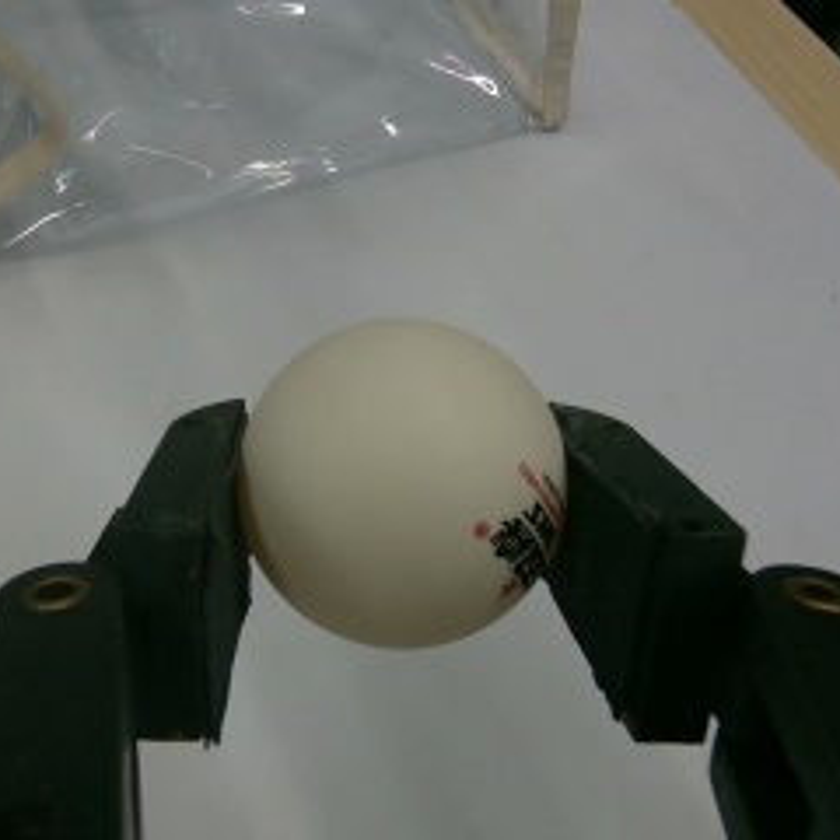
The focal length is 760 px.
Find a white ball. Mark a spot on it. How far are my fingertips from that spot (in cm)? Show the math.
Where the fingertips would meet: pixel (391, 463), depth ≈ 11.2 cm
White ball: pixel (397, 484), depth ≈ 7.5 cm
Ahead = object depth - fingertip depth = 7.5 - 11.2 = -3.7 cm
Right of the fingertips ≈ -0.2 cm
Down from the fingertips ≈ 0.0 cm
Total distance = √(ahead² + right² + down²) = √((-3.7)² + (-0.2)² + 0.0²) = 3.7 cm
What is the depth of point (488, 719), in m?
0.201
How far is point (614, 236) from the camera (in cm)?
28.8
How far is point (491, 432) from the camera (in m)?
0.077
